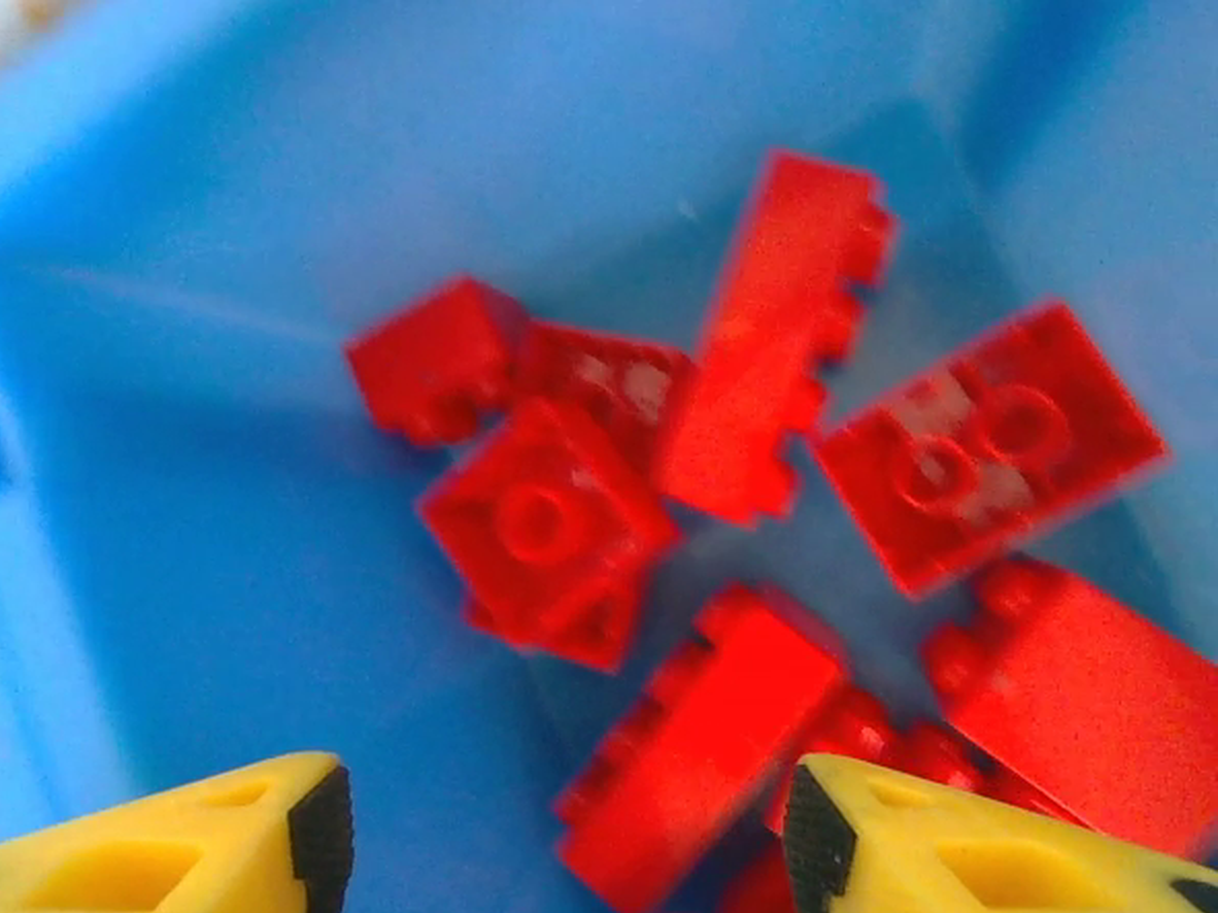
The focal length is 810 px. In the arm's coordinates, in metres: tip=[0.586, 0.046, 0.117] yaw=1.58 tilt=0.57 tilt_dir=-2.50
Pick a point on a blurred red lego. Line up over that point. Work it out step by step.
Blurred red lego: pixel (693, 745)
Spot straight below the gripper: (679, 678)
Gap right in the image ≈ 0.003 m
Gap up in the image ≈ -0.011 m
Image right, in the arm's axes = (cos(yaw), sin(yaw)) = (cos(1.58), sin(1.58)) = (-0.009, 1.000)
Image up, in the arm's axes = (-sin(yaw), cos(yaw)) = (-1.000, -0.009)
Move = gap right · image right + gap up · image up = 0.003 · (-0.009, 1.000) + (-0.011) · (-1.000, -0.009) = (0.011, 0.003) m
Goal = tip + move = (0.586, 0.046) + (0.011, 0.003) = (0.597, 0.049) m
Distance to move = √(0.011² + 0.003²) = 0.011 m
Lined up before the move (within 0.02 m)? 0.011 < 0.02, so yes
